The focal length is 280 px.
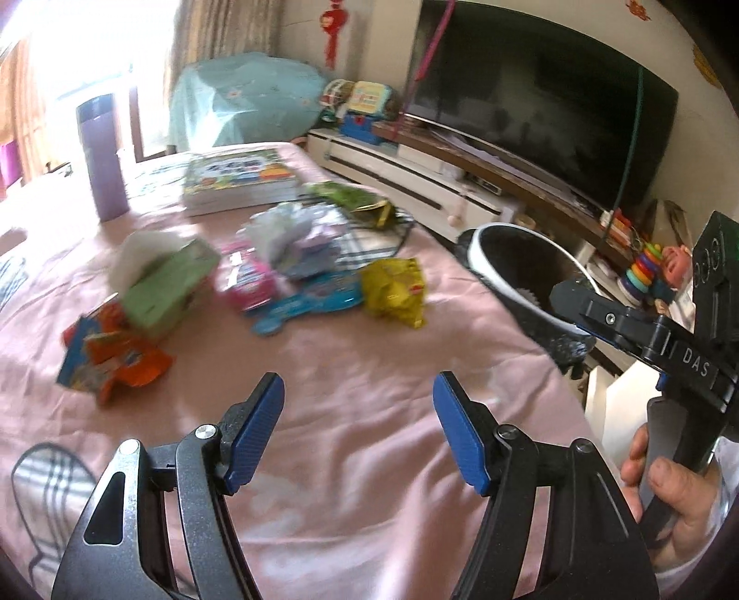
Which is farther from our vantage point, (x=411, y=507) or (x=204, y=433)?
(x=411, y=507)

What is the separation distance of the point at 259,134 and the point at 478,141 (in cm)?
112.6

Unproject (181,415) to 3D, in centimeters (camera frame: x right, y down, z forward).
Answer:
(-11.4, 7.3, 15.1)

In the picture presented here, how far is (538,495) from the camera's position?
13.6cm

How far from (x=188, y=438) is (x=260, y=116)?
5.370ft

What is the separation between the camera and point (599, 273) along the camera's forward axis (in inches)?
30.80

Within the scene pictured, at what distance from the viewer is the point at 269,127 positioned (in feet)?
4.300

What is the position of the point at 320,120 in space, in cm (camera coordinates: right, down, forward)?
(-20.9, -110.2, 145.5)

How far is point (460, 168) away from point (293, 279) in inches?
42.72

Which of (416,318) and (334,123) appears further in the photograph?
(334,123)

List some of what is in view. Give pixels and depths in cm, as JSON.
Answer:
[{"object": "cloth", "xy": [350, 443], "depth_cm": 15.8}]

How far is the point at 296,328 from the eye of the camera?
216 mm

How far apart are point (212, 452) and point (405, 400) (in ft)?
0.469

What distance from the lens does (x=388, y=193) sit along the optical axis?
1287 millimetres

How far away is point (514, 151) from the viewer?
961mm

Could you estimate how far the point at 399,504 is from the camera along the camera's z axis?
0.132 meters

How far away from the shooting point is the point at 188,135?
1420mm

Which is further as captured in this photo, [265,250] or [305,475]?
[265,250]
